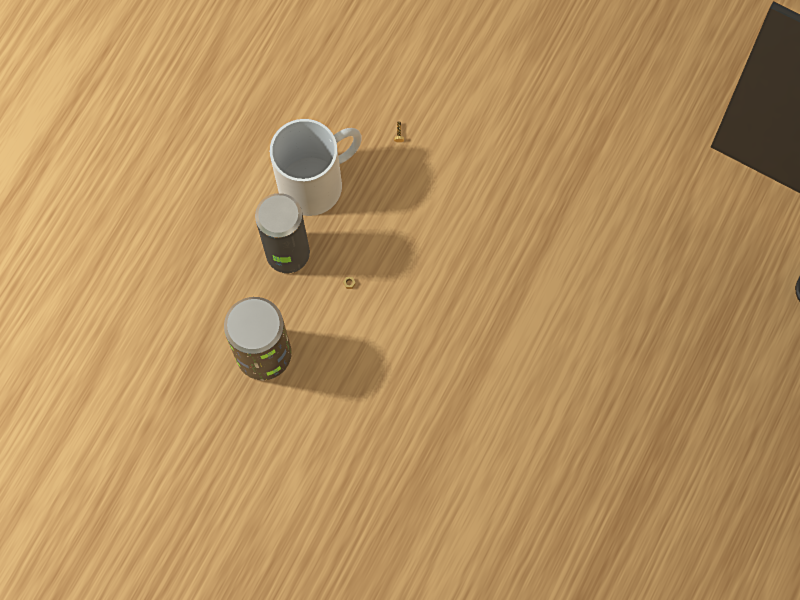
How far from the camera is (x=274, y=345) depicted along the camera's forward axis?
69.50 inches

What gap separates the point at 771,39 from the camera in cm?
157.5

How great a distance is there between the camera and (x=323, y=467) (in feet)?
6.038

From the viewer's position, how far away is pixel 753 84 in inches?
65.75

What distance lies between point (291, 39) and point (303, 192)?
0.821 ft

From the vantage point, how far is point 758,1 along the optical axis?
2016 mm

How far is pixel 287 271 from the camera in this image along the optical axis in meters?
1.902

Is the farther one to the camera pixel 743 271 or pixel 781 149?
pixel 743 271

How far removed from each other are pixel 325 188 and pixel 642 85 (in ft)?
1.396

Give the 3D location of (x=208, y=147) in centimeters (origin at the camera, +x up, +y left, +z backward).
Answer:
(18.8, 23.6, -196.6)

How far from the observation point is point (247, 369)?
72.25 inches

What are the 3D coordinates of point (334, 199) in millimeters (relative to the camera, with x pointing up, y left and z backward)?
(121, 79, -1926)

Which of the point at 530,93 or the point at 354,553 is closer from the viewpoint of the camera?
the point at 354,553

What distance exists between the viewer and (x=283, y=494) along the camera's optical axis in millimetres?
1832

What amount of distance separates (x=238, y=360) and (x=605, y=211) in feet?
1.574

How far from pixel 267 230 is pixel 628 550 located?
544 mm
